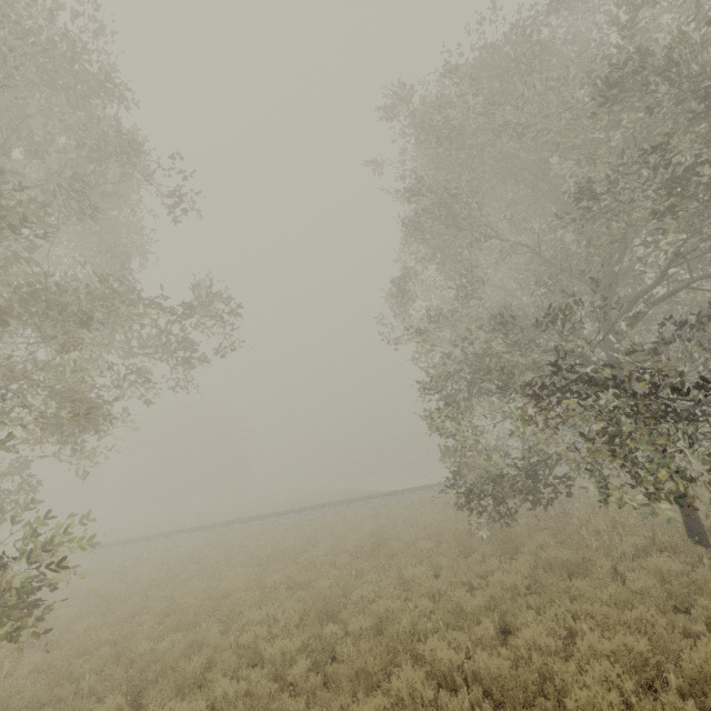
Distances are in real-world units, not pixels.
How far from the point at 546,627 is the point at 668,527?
6.66 meters

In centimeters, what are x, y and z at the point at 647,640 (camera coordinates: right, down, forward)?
(416, 407, 507)

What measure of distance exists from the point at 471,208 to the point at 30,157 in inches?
433

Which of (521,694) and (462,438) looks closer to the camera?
(521,694)

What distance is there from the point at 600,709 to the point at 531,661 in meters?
1.74

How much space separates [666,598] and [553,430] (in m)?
3.63

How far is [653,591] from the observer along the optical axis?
22.3 feet

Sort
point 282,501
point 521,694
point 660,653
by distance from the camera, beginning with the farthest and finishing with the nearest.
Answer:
1. point 282,501
2. point 660,653
3. point 521,694

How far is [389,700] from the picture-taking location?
4891mm

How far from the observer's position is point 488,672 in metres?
5.33

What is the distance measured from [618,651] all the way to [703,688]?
34.0 inches

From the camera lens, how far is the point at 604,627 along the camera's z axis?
5.79m

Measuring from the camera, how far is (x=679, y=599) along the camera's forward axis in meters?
6.79

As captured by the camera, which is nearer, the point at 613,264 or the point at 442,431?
the point at 442,431

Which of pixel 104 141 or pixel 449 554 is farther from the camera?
pixel 449 554

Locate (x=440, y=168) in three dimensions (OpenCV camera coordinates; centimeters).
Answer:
(275, -606, 1152)

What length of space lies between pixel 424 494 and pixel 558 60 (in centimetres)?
2300

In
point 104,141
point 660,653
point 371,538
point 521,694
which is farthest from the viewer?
point 371,538

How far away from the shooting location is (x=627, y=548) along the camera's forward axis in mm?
8945

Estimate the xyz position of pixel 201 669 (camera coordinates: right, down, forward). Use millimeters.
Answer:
(-2807, 5724, 6484)

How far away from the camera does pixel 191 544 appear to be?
21500 mm

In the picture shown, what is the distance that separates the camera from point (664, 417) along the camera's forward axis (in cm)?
566

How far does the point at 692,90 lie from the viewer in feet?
18.5
